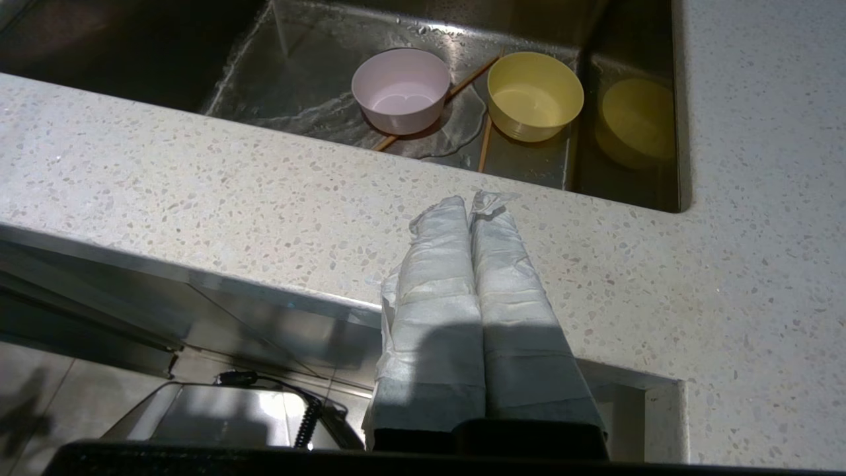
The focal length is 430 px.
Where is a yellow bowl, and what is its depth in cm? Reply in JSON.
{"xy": [535, 94], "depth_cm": 55.7}
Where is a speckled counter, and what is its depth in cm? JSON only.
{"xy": [199, 192], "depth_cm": 24.6}
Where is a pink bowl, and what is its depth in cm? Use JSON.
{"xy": [400, 90], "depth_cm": 55.5}
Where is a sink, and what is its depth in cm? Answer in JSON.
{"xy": [297, 86], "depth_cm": 56.5}
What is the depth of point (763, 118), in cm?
28.7
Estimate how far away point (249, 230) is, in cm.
23.8
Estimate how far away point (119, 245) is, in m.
0.23
